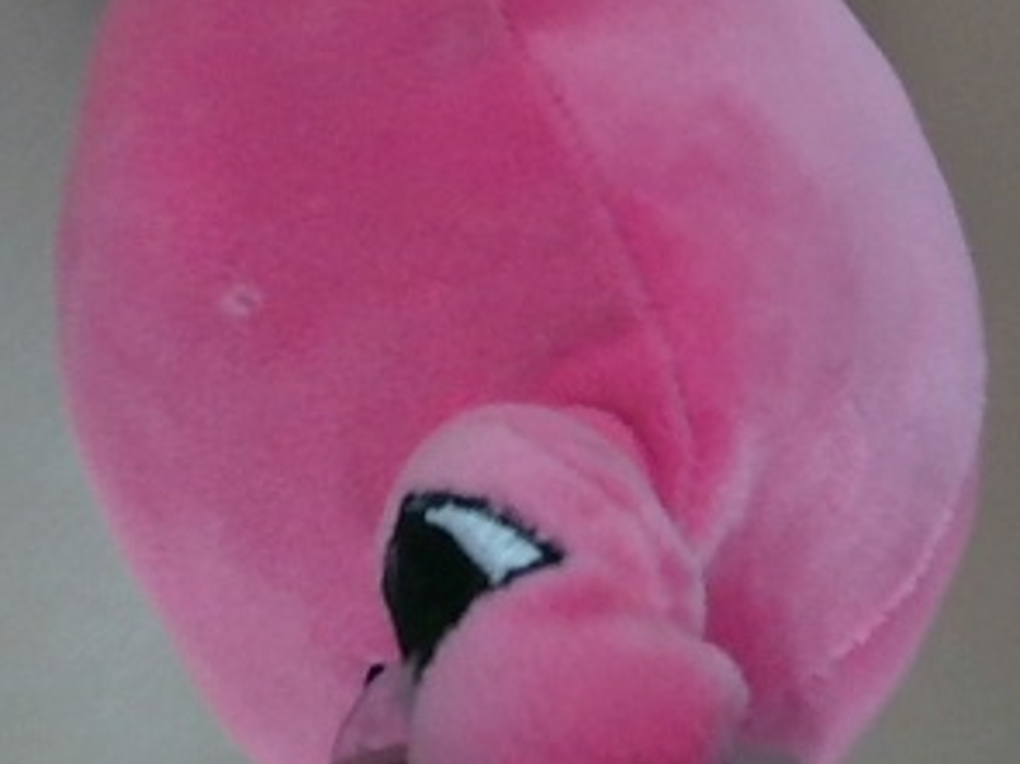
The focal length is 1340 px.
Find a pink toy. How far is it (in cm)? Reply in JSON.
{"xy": [527, 343], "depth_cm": 16.9}
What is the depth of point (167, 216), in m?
0.189
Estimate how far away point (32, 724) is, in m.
0.366
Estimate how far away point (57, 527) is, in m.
0.336
